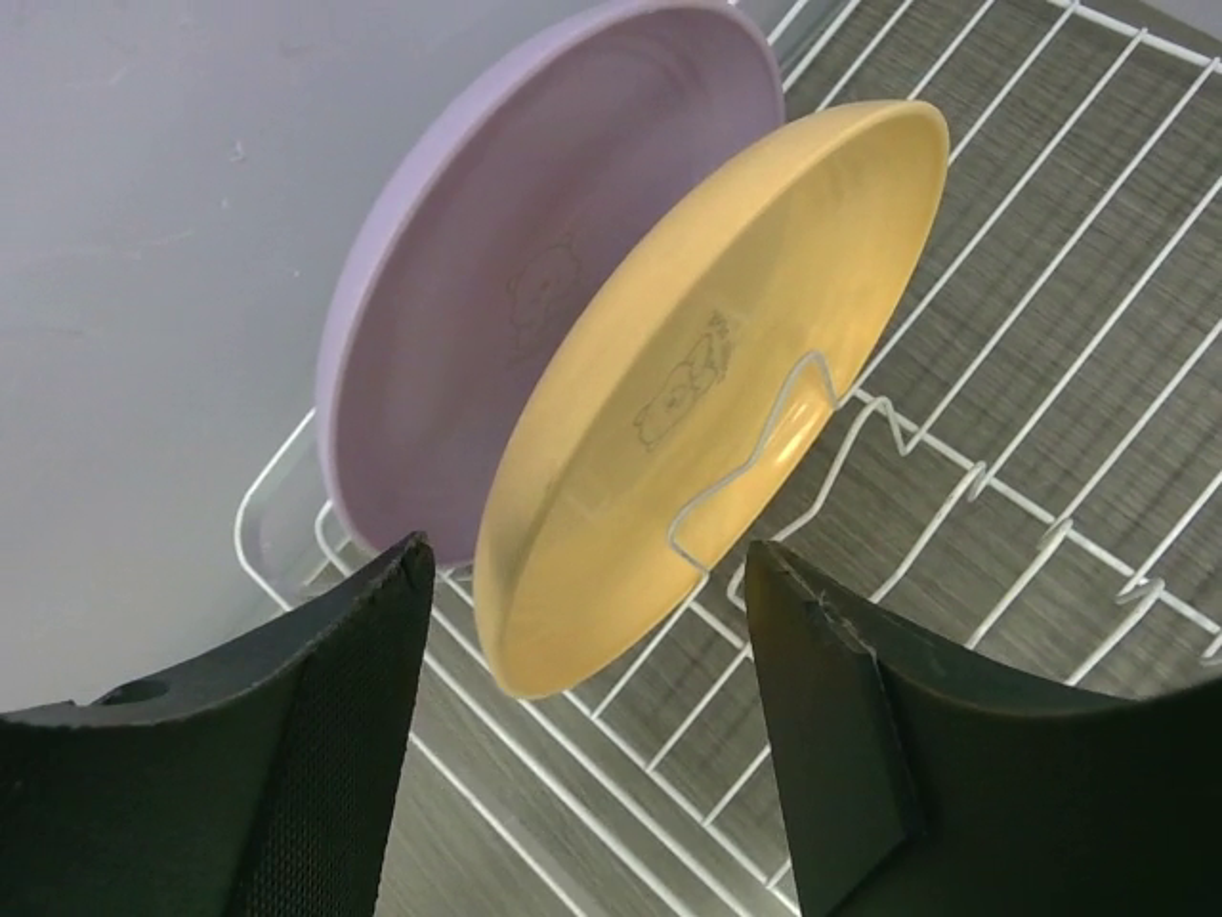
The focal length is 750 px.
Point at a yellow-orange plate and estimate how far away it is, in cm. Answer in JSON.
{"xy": [787, 256], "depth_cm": 20.9}
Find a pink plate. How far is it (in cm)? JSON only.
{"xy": [569, 148], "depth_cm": 19.0}
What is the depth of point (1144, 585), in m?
0.278
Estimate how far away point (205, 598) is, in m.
0.354
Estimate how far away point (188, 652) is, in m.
0.369
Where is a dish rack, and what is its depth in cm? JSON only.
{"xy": [1142, 616], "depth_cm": 27.9}
